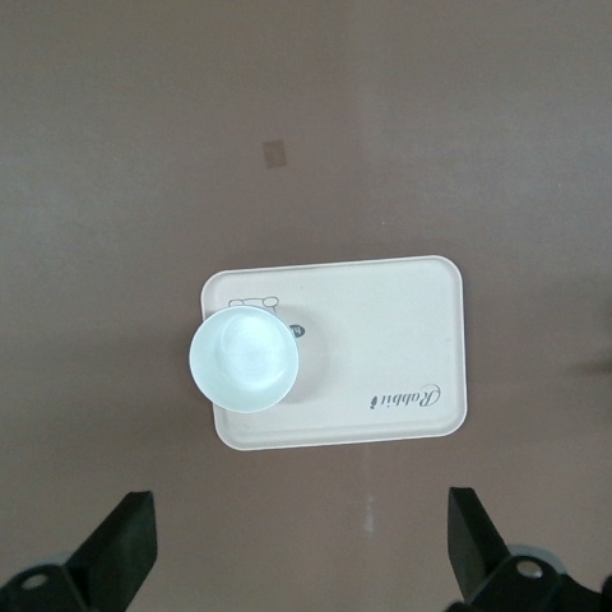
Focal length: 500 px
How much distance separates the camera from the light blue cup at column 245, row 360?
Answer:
580 millimetres.
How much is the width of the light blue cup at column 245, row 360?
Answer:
120 millimetres.
